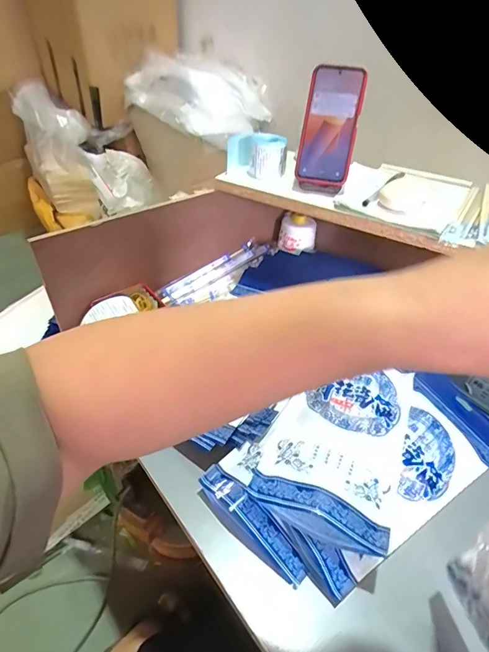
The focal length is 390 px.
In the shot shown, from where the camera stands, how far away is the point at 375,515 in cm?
38.3

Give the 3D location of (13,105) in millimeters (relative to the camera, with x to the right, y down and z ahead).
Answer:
(-796, -758, 1353)

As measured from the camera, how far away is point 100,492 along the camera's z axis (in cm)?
92.4

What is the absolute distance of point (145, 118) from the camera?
1.384 m

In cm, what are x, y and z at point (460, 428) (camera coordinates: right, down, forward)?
(28.2, 13.3, 51.2)

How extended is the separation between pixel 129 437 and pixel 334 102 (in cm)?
57.3

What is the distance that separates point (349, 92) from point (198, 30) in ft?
3.319

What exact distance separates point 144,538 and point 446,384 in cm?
64.8

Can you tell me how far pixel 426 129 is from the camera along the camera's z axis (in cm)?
100.4

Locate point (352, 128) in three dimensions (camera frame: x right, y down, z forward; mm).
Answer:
(159, -290, 579)

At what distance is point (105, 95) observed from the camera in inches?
56.61

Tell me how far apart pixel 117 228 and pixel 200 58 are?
108.7 cm

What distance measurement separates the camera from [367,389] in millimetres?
501

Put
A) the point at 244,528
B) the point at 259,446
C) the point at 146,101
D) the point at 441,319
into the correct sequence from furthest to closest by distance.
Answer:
1. the point at 146,101
2. the point at 259,446
3. the point at 244,528
4. the point at 441,319

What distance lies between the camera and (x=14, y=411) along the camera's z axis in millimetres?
203

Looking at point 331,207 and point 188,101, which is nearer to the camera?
point 331,207

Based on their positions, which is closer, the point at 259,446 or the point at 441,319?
the point at 441,319

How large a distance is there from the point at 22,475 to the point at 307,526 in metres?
0.285

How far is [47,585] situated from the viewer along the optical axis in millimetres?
861

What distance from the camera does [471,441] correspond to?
0.501m

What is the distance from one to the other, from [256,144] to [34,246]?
0.366 metres

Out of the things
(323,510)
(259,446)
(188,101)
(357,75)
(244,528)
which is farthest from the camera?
(188,101)

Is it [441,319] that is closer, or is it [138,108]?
[441,319]
